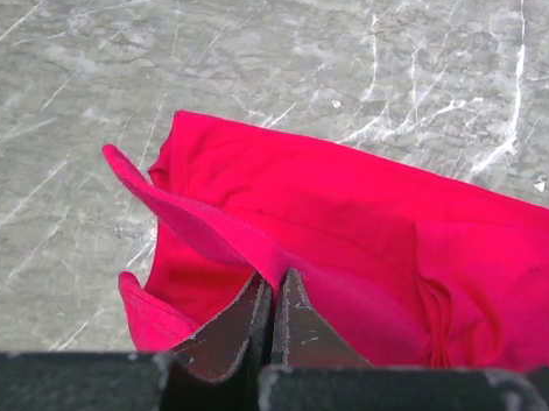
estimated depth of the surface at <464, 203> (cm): 33.9
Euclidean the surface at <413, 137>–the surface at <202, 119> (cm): 17.2
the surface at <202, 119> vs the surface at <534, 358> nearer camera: surface at <534, 358>
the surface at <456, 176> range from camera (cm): 35.9
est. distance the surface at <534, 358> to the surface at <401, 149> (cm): 18.0
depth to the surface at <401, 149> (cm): 36.7
